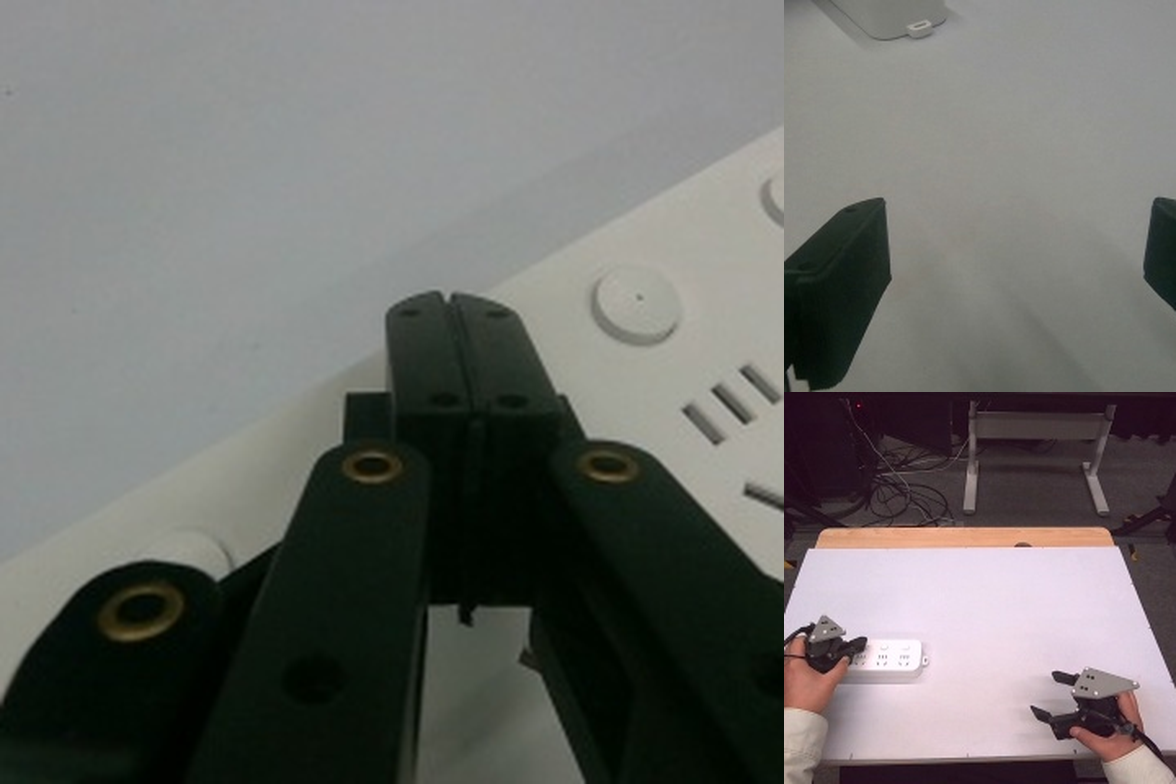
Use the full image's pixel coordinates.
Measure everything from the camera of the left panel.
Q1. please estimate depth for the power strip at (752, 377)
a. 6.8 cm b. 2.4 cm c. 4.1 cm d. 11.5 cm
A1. d.

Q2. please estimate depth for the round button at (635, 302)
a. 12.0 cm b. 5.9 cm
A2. a.

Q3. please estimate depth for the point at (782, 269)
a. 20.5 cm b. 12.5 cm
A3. b.

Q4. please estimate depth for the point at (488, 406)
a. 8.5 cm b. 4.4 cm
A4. a.

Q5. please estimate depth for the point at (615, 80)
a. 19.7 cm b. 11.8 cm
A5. a.

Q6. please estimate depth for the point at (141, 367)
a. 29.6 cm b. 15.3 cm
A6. b.

